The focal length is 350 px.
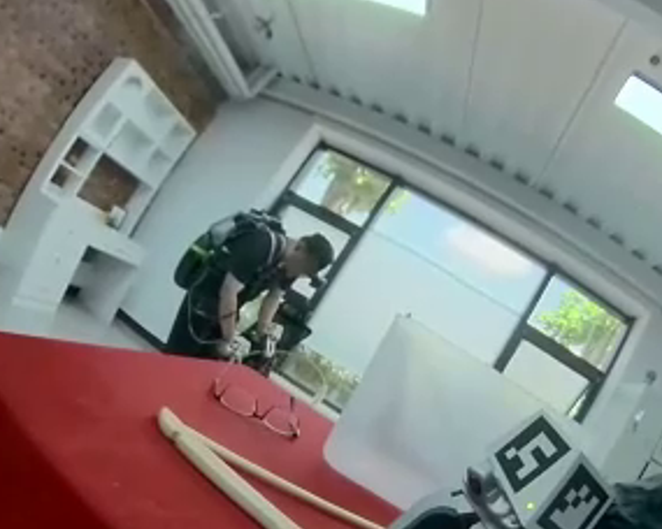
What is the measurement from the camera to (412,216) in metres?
3.561

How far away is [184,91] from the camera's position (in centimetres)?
369.2

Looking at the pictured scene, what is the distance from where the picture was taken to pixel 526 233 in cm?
295.2

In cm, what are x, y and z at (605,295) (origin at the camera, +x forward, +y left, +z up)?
(274.9, -260.2, -15.7)

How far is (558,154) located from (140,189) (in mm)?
3854

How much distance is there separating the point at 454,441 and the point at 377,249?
317.6 cm

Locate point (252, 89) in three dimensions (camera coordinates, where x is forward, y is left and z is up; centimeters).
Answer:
(389.5, 88.1, 190.4)

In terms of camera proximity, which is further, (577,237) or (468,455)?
(577,237)

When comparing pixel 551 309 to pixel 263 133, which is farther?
pixel 263 133

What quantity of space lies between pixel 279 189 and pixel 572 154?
273.5 cm

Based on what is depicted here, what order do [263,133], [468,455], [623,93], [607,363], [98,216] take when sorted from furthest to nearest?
[263,133]
[98,216]
[607,363]
[623,93]
[468,455]

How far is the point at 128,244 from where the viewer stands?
3.263 meters

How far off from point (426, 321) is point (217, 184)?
8.394 ft

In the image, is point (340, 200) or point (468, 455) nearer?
point (468, 455)

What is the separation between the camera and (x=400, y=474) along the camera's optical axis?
41.6 centimetres

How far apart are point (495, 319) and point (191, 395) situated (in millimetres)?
3127

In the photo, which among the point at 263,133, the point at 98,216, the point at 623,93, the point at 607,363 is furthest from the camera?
the point at 263,133

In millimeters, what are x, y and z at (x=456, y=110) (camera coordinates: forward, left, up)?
(2824, -971, 1327)

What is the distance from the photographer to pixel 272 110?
3975mm

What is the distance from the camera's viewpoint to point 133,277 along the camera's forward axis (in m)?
3.354

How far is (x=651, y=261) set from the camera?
93.64 inches

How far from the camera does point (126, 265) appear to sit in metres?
3.377

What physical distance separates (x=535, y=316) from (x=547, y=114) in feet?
5.881
